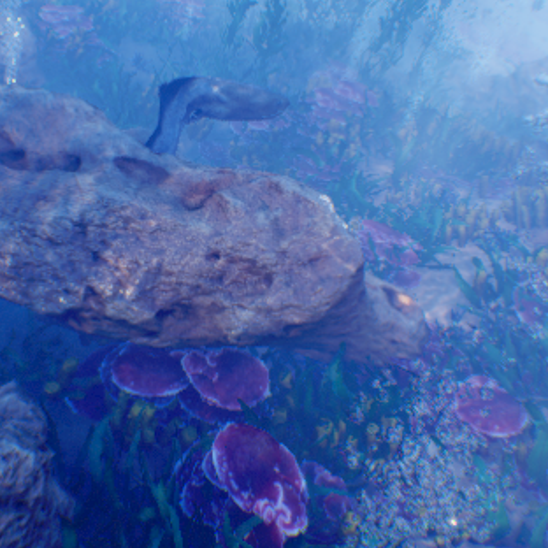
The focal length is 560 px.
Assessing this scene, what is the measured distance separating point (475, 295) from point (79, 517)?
6.40m

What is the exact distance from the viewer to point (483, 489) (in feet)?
18.5

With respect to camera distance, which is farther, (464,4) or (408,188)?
(464,4)

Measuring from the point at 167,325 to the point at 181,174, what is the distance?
1.74 m

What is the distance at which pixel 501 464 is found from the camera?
6.28 m

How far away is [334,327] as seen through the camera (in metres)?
6.83

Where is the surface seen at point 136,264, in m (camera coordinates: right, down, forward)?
(-1.48, -0.13, 5.83)

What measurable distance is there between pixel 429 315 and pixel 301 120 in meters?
5.38

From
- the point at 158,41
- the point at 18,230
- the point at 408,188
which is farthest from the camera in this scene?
the point at 158,41

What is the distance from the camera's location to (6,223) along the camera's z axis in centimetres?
580

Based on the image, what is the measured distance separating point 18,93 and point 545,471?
7.24 metres

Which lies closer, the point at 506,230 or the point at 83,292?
the point at 83,292

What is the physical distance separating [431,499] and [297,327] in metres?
2.05

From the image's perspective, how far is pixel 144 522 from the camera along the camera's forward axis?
17.5 ft

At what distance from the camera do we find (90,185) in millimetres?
5963

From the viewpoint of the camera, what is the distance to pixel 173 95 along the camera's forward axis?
819 cm

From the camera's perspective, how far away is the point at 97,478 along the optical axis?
5.02 meters

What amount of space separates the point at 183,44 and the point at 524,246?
9.20m

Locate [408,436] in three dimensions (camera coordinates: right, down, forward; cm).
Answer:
(143, 173, 674)

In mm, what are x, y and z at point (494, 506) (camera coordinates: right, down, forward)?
(1916, 2013, 5631)

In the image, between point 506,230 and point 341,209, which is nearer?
point 506,230

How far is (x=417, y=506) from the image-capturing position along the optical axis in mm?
6080

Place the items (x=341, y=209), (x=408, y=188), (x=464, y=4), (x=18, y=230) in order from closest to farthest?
(x=18, y=230), (x=341, y=209), (x=408, y=188), (x=464, y=4)
